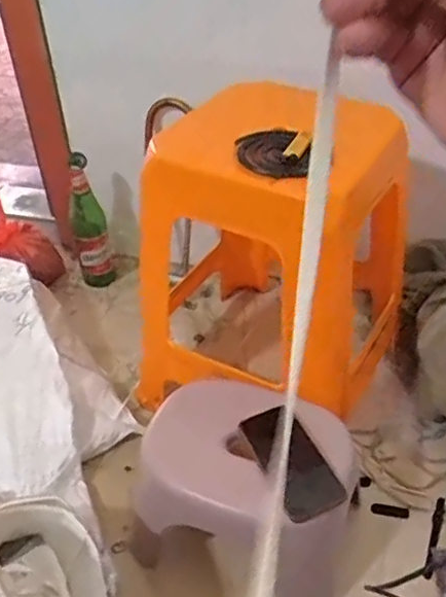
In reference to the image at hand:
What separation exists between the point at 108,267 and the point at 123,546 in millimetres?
619

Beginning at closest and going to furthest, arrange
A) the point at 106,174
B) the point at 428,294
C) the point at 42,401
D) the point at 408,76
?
the point at 408,76 < the point at 42,401 < the point at 428,294 < the point at 106,174

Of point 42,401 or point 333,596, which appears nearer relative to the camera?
point 333,596

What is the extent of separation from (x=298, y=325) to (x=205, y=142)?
23.68 inches

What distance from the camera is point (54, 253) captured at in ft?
4.719

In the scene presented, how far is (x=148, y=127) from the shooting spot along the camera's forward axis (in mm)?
1228

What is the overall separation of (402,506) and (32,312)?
708 mm

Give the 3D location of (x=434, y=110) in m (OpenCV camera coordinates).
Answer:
(0.088, -0.078, 0.263)

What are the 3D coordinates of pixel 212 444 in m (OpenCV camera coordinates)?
(-0.015, 0.197, 0.858)

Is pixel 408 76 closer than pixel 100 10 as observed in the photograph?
Yes

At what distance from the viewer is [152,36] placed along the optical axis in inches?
42.57

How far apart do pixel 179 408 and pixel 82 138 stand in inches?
26.19

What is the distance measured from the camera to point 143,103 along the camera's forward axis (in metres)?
1.199

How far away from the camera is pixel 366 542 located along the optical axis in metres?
0.919

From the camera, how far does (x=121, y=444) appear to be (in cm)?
107.5

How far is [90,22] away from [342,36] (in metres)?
1.013

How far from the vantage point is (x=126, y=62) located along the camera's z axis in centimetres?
114.9

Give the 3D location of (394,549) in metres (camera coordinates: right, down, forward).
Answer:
(0.255, 0.374, 0.927)

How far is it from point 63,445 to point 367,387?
519mm

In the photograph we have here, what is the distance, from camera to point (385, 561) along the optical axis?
90.7cm

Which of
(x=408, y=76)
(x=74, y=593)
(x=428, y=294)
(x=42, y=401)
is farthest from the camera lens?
(x=428, y=294)

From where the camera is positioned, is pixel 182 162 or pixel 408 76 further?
pixel 182 162

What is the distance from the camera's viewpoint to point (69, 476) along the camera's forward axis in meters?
0.993
